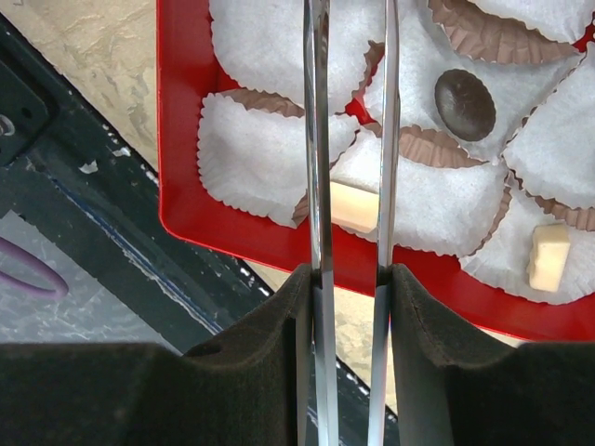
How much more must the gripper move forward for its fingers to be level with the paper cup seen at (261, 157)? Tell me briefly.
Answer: The paper cup seen at (261, 157): 95 millimetres.
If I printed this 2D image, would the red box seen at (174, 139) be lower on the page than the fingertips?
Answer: No.
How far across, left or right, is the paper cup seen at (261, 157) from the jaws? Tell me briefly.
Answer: 53 millimetres left, more or less.
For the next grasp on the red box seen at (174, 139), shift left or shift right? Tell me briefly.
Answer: Going by the photo, left.
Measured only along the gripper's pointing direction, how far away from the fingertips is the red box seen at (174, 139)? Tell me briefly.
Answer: 67 millimetres in the pointing direction.
